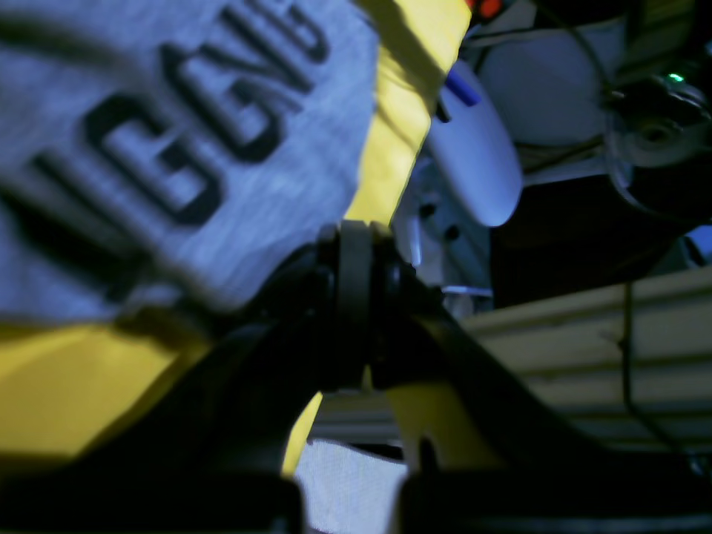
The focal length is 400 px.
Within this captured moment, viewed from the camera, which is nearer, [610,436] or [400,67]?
[610,436]

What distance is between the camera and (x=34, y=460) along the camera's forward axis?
10.5 cm

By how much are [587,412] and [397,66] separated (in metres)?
0.277

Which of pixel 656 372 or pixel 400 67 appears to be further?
pixel 400 67

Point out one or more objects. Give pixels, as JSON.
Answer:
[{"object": "shirt", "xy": [87, 147]}]

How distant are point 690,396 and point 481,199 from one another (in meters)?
1.011

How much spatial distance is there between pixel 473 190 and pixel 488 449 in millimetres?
1109

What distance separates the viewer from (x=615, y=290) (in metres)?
0.200

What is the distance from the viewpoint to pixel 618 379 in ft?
0.585

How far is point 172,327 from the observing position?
0.139m

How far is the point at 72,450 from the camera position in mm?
112

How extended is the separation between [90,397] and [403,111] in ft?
0.920

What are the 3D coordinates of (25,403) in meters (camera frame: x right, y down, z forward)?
(-0.091, 0.038, 0.107)

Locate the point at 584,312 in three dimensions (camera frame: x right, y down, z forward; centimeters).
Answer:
(11.4, 2.3, 20.4)

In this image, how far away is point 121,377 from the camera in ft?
0.412

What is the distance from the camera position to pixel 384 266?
98 mm

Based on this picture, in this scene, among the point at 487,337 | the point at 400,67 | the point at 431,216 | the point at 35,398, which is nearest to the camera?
the point at 35,398

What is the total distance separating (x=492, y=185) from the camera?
46.18 inches
